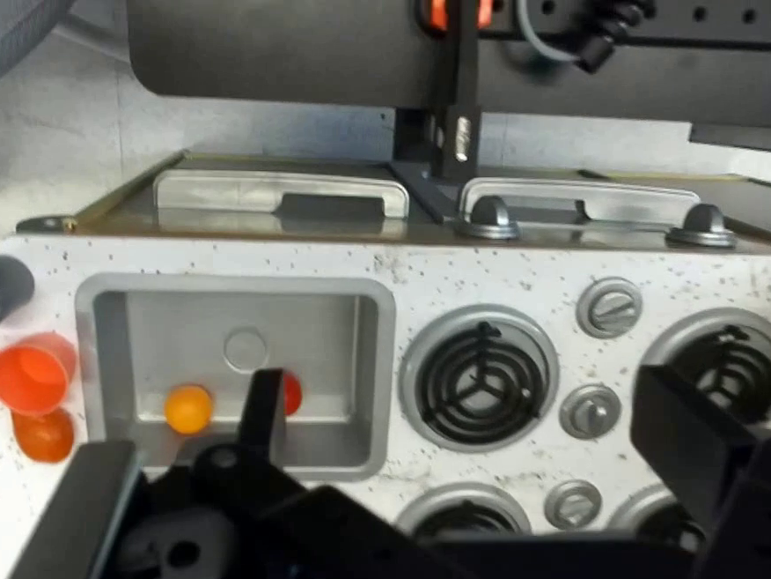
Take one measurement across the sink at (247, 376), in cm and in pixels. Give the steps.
True size ≈ 25.7 cm
Opposite edges: (81, 373), (391, 380)
Apparent size = √((391 − 81)² + (380 − 373)²) = 310 px
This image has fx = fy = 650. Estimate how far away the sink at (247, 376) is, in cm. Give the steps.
Distance = focal length × true size ÷ apparent size = 650 × 25.7 ÷ 310 = 53.9 cm
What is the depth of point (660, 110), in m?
0.35
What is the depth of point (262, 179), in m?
0.61
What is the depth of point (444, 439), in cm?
54.8
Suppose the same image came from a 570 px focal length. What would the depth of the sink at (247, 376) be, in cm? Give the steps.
Distance = focal length × true size ÷ apparent size = 570 × 25.7 ÷ 310 = 47.3 cm
